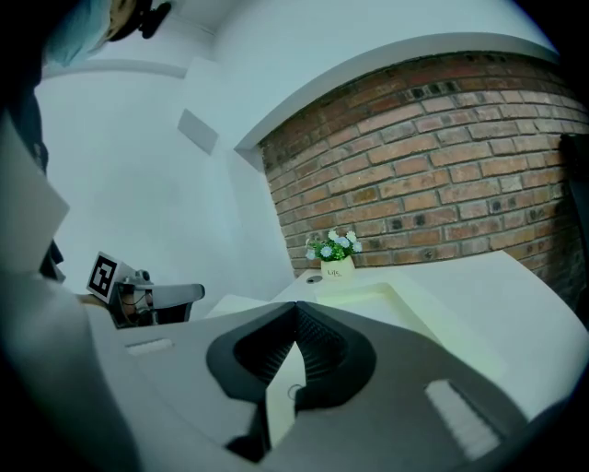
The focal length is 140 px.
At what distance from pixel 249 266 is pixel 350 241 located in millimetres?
414

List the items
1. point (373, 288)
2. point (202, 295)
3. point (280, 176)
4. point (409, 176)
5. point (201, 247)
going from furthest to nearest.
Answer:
1. point (280, 176)
2. point (201, 247)
3. point (409, 176)
4. point (373, 288)
5. point (202, 295)

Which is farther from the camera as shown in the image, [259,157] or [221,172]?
[259,157]

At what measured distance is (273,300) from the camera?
46.0 cm

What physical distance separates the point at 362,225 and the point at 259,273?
467 millimetres

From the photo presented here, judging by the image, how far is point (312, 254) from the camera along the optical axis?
0.482m

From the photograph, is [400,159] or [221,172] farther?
[221,172]

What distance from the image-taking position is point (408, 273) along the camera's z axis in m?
0.364

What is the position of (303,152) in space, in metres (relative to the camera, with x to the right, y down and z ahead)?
(0.026, -0.346, 0.534)

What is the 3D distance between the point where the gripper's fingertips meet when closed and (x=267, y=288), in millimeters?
557

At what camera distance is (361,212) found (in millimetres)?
466

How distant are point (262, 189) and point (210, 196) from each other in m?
0.259

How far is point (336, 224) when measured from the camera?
20.91 inches

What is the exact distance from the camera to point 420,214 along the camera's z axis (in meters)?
0.353

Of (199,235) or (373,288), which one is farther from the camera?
(199,235)

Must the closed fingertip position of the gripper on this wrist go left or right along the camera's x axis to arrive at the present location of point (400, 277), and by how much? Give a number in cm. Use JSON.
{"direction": "right", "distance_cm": 25.6}

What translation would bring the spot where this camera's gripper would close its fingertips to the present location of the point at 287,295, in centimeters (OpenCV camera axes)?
(-2.7, 16.6, 37.2)

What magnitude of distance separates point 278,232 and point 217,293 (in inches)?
15.93

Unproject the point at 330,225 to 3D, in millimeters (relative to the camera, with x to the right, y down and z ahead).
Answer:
(136, -38, 546)

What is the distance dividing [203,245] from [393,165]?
78.8 cm

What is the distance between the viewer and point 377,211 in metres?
0.433

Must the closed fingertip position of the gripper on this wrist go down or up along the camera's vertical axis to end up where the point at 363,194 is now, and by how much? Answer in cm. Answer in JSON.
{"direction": "up", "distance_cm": 19.2}

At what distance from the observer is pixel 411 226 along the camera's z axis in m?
0.377

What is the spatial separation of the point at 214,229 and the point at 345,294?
598mm

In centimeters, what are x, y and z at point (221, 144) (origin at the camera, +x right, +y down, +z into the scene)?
(-35.4, -42.4, 53.6)

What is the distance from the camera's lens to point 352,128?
40.2 centimetres

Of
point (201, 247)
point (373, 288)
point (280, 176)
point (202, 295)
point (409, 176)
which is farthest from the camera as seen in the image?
point (280, 176)
